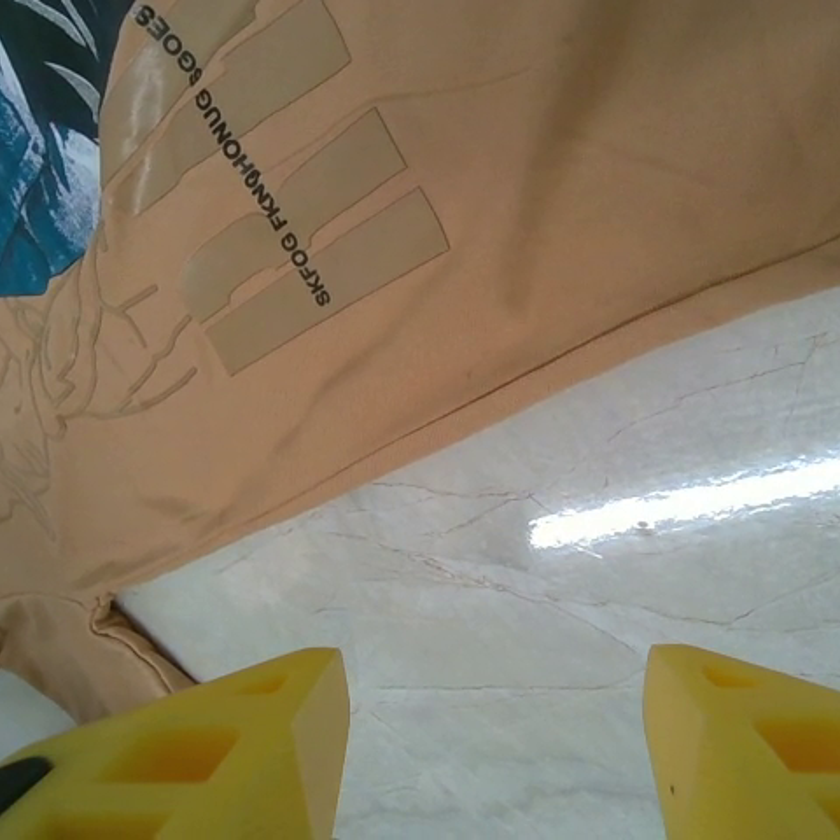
Is the gap between the fingertips and the tan cloth @ (543, 191) smaller than 20 cm?
A: No B: Yes
-> B
